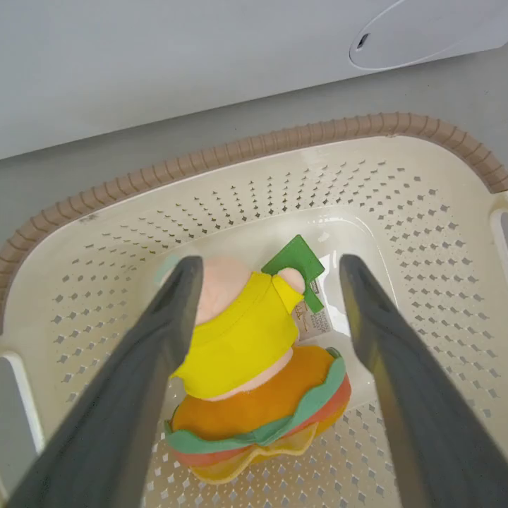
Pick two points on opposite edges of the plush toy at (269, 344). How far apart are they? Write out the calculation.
Actual span ≈ 13.7 cm
Endpoints: (246, 466), (285, 268)
Span in the image = √((285 - 246)² + (466 - 268)²) = 202 px
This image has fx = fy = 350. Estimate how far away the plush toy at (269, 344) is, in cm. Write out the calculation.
Depth = focal length × actual span / span in the image = 350 × 13.7 / 202 = 23.7 cm
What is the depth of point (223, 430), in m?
0.228
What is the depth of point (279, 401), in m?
0.229
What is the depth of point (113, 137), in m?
0.335
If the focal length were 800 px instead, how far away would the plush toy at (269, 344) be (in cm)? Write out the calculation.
Depth = focal length × actual span / span in the image = 800 × 13.7 / 202 = 54.3 cm
